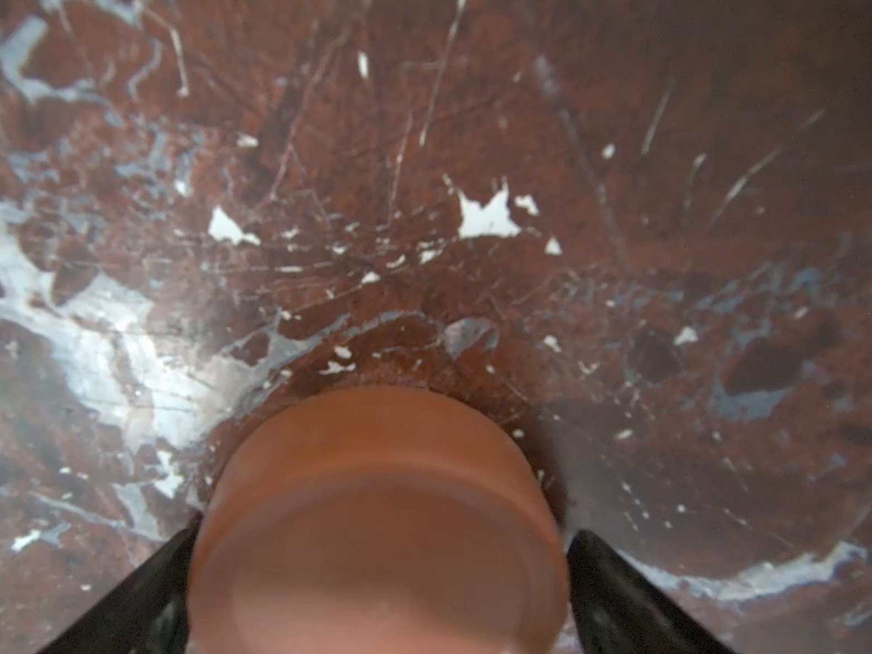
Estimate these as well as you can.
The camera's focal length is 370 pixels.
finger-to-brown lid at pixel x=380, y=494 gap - 0.035 m
